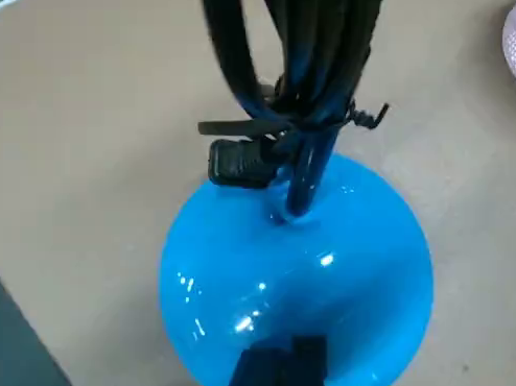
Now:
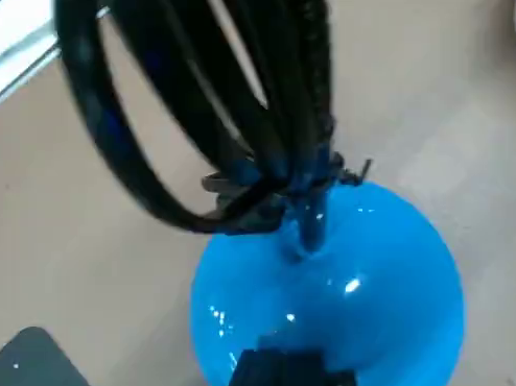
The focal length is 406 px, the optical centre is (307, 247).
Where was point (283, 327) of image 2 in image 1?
[254, 296]
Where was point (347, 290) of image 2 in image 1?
[322, 263]
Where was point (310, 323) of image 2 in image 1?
[282, 295]
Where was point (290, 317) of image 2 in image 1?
[262, 286]
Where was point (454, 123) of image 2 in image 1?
[440, 121]
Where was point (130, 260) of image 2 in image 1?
[101, 208]
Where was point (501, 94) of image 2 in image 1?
[485, 101]
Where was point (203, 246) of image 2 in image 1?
[181, 204]
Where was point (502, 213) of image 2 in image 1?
[475, 210]
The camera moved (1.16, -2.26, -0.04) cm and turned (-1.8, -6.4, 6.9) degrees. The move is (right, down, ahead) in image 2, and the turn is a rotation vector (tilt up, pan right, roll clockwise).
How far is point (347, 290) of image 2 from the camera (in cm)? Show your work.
Match in image 1: (322, 263)
Lens distortion: small
With the camera's turn undone = (322, 263) rotated by (1.8, 6.4, -6.9) degrees = (369, 246)
Shift in y = 246 - 290 = -44 px
Pixels from centre = 246 - 247 = -1 px
Depth = (focal length * move down - pixels from centre * move ahead) / shift = (406 * (-2.26) - (-1) * (-0.04)) / (-44) = (-917.56 - 0.04) / (-44) = -917.6 / (-44) = 20.9 cm
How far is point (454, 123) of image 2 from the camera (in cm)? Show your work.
Match in image 1: (440, 121)
Lens distortion: small
With the camera's turn undone = (440, 121) rotated by (1.8, 6.4, -6.9) degrees = (476, 82)
Shift in y = 82 - 123 = -41 px
Pixels from centre = 82 - 247 = -165 px
Depth = (focal length * move down - pixels from centre * move ahead) / shift = (406 * (-2.26) - (-165) * (-0.04)) / (-41) = (-917.56 - 6.6) / (-41) = -924.16 / (-41) = 22.5 cm
